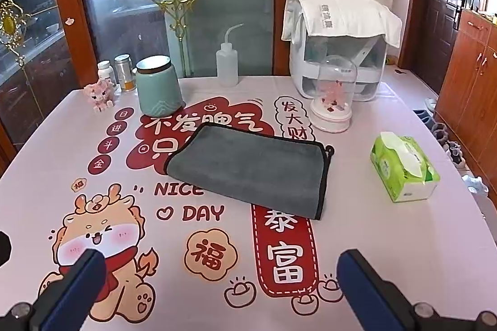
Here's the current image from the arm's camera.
Question: Swinging the camera right or left: which one points it more at the teal canister?
Answer: Left.

Question: Pushing it away from the image centre, which direction does the teal canister go: left or right?
Answer: Left.

